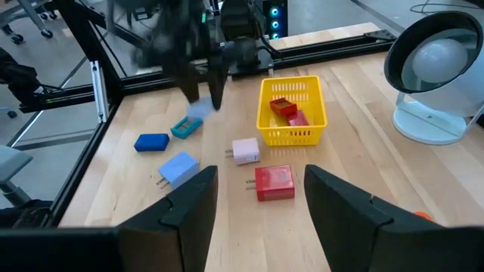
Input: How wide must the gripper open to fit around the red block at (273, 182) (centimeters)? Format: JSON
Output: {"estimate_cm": 5.6}
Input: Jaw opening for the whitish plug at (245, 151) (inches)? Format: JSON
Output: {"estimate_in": 1.7}
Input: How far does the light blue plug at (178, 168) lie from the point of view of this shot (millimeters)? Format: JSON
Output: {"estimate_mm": 406}
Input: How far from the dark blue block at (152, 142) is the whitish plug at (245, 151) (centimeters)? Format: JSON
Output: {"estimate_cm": 19.4}
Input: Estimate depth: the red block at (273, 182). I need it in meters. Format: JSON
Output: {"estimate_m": 0.358}
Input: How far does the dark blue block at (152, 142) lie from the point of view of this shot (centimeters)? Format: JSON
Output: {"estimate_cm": 48.0}
